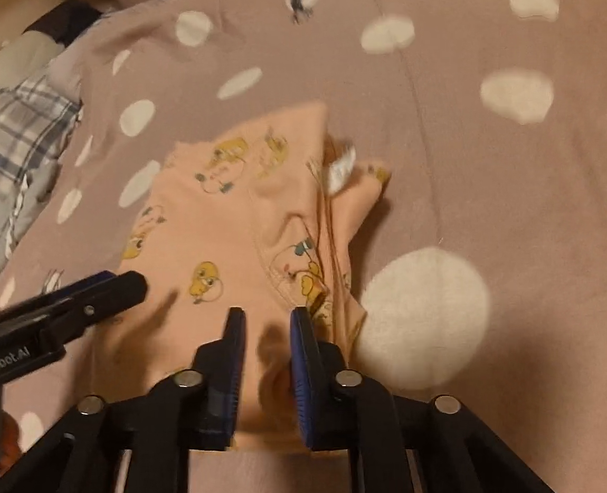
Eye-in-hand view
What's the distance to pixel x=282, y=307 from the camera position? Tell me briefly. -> The distance from the camera to pixel x=282, y=307 is 147 mm.
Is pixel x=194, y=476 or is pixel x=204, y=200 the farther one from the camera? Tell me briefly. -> Seen from the camera, of pixel x=194, y=476 and pixel x=204, y=200 the further one is pixel x=204, y=200.
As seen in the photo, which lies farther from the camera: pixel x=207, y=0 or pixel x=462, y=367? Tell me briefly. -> In this photo, of pixel x=207, y=0 and pixel x=462, y=367, the more distant one is pixel x=207, y=0.
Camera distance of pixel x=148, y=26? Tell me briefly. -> In camera coordinates, pixel x=148, y=26 has a depth of 441 mm.
